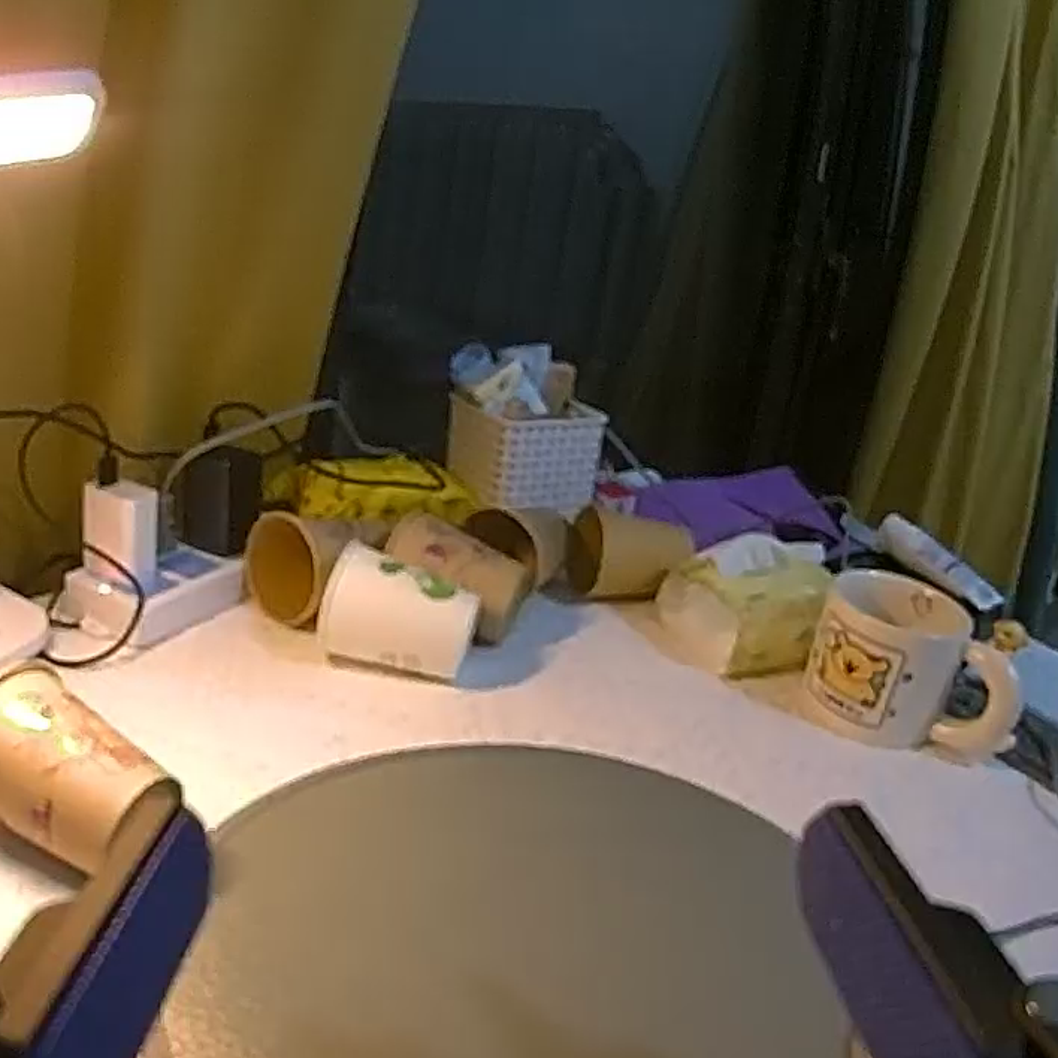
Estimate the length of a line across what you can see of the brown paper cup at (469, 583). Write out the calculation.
Real size ≈ 9.1 cm
Endpoints: (388, 538), (516, 610)
Apparent size = √((516 − 388)² + (610 − 538)²) = 147 px
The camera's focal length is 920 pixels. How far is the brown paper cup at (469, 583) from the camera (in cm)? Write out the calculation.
Depth = focal length × real size / apparent size = 920 × 9.1 / 147 = 57.0 cm
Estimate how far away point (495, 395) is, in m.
0.694
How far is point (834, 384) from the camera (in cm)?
124.9
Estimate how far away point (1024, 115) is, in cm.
105.5
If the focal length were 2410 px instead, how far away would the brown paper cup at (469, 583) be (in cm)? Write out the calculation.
Depth = focal length × real size / apparent size = 2410 × 9.1 / 147 = 149.2 cm
